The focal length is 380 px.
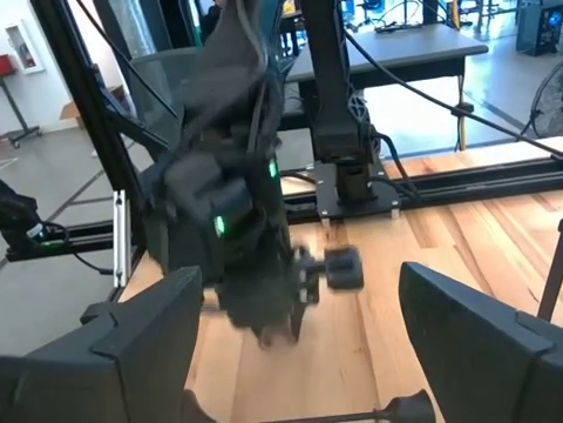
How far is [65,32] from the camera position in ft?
1.594

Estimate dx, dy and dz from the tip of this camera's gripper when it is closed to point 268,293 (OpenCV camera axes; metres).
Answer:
(-0.017, 0.043, 0.179)

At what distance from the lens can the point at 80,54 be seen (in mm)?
503

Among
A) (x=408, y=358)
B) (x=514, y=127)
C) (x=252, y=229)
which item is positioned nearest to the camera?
(x=252, y=229)

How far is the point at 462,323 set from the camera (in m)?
0.079

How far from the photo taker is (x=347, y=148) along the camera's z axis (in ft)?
1.772

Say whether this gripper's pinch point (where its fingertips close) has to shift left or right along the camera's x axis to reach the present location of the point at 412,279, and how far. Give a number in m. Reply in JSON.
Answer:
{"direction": "right", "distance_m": 0.027}

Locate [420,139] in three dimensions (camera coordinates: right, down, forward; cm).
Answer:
(100.8, -52.3, 279.7)

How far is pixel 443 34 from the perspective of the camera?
1026mm

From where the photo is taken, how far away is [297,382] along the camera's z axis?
373mm

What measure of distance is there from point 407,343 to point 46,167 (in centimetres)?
429.9

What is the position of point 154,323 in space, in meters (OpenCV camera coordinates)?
(-0.023, 0.020, 0.068)

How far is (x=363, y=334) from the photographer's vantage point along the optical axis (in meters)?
0.410

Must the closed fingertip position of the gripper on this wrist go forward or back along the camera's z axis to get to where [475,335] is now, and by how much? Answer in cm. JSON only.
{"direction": "back", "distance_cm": 3.4}

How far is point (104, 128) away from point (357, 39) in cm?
96.0

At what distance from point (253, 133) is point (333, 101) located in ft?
0.888

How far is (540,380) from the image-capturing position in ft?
0.200

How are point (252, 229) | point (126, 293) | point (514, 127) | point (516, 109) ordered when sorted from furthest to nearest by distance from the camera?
point (516, 109), point (514, 127), point (126, 293), point (252, 229)

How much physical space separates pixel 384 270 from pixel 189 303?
1.412 ft

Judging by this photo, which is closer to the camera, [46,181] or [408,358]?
[408,358]

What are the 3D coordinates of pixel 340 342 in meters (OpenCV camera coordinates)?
(0.063, 0.139, 0.405)

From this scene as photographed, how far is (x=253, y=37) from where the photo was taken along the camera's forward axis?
0.927 feet

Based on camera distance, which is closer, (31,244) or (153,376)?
(153,376)

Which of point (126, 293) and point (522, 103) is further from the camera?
point (522, 103)

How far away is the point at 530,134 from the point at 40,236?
8.626 ft

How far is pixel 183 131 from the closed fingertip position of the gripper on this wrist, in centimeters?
21.7

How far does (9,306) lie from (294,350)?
2170 millimetres
